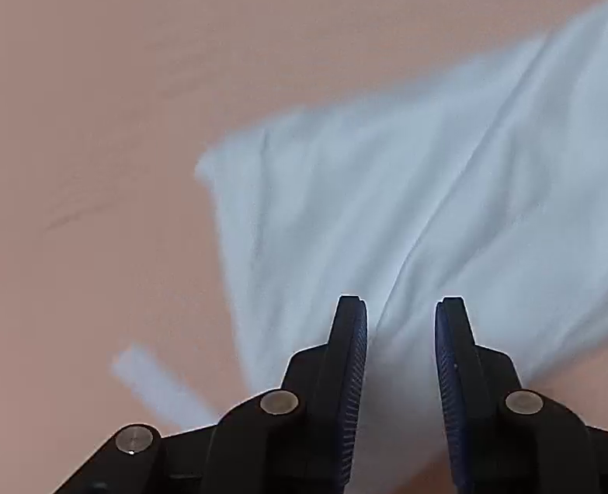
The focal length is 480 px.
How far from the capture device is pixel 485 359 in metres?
0.097

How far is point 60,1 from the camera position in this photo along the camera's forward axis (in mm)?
262

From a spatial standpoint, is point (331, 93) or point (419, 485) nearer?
point (419, 485)

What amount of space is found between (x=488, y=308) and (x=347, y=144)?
8.9 cm

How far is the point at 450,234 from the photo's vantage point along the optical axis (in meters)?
0.178

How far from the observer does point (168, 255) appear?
19.9 centimetres

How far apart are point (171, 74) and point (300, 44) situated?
2.70 inches

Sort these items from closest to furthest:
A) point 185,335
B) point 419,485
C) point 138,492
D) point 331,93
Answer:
point 138,492
point 419,485
point 185,335
point 331,93

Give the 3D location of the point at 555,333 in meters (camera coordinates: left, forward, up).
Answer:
(-0.094, 0.165, -0.036)

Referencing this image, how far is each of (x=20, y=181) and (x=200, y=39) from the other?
123mm

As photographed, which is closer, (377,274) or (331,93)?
(377,274)

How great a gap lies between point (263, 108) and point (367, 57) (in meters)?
0.059

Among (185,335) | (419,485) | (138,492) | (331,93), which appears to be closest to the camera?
(138,492)

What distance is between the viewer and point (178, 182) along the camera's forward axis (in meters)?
0.210

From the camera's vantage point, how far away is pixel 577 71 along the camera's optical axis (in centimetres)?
19.3

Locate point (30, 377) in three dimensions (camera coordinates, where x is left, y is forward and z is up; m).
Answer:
(0.125, 0.185, -0.061)

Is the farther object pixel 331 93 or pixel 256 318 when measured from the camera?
pixel 331 93

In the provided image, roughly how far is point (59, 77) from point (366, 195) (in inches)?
7.49

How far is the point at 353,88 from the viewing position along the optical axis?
0.219 m

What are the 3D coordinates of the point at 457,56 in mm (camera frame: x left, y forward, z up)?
(-77, 222, 97)

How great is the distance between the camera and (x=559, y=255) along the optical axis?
0.171m

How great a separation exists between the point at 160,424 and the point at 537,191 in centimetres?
18.0

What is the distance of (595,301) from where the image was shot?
0.543 ft
